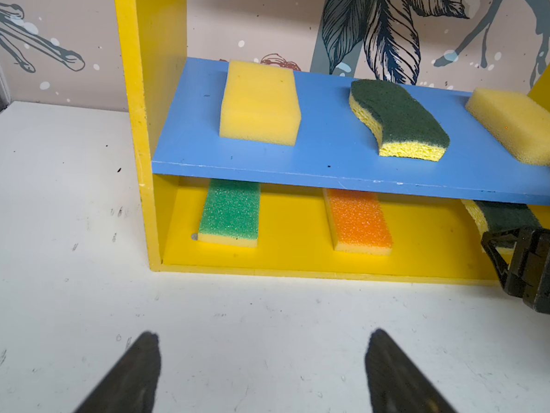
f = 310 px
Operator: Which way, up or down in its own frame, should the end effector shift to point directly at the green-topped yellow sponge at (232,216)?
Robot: down
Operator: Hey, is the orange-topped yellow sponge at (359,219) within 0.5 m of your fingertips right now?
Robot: Yes.
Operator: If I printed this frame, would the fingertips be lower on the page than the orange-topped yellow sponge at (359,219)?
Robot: Yes.
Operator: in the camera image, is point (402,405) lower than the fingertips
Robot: Yes.
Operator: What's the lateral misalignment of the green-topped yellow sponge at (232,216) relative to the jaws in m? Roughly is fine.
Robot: left: 0.03
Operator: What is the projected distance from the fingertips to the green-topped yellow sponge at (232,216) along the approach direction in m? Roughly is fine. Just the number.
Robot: 0.24
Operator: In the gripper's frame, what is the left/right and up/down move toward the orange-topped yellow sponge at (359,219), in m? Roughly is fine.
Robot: right: 0.13; down: 0.14
